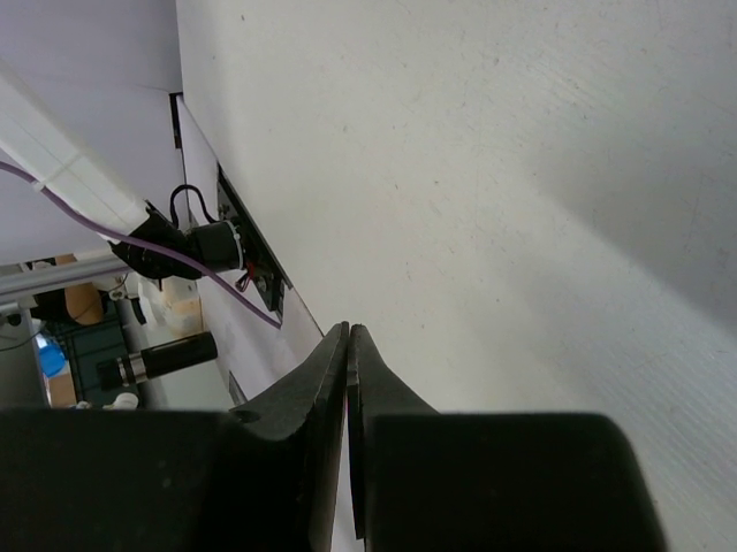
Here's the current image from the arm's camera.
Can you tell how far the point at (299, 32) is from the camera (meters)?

Depth: 0.331 m.

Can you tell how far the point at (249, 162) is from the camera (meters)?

Depth: 0.503 m.

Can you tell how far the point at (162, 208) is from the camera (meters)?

Depth: 0.849 m.

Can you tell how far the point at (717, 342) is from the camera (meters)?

Depth: 0.146 m.

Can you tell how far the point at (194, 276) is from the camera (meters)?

Depth: 0.534 m.

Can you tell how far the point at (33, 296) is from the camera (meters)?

Depth: 0.924 m.

